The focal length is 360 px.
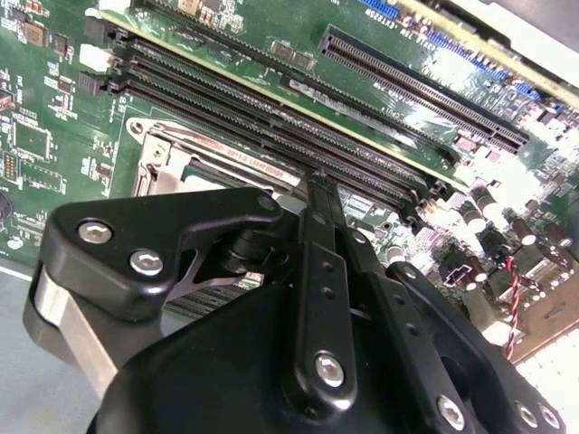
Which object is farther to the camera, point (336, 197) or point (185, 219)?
point (336, 197)

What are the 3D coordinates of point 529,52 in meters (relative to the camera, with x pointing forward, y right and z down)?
(0.068, 0.047, -0.031)

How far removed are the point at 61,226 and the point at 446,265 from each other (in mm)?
170

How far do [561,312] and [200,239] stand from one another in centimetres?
17.0

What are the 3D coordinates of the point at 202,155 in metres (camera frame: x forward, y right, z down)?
(0.159, -0.038, -0.026)

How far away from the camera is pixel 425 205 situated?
15.3 centimetres

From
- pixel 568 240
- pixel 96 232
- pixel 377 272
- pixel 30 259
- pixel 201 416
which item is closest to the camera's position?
pixel 201 416

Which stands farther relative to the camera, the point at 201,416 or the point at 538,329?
the point at 538,329

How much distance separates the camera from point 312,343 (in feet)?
0.22

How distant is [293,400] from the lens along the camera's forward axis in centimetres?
6.2

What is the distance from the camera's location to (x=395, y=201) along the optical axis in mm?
164

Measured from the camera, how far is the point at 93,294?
71 millimetres

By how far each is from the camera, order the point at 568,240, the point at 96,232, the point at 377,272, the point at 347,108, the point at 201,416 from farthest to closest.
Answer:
the point at 568,240
the point at 347,108
the point at 377,272
the point at 96,232
the point at 201,416

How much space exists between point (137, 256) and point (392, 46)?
11.5 cm

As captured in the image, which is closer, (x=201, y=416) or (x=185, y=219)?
(x=201, y=416)

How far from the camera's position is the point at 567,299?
16.4 cm

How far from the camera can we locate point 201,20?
0.13 metres

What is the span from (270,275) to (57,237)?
0.197 ft

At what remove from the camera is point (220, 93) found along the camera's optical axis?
0.14 metres

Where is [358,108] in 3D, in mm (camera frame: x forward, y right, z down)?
(140, 28, -41)

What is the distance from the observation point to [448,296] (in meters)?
0.20

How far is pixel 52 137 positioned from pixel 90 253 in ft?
0.41
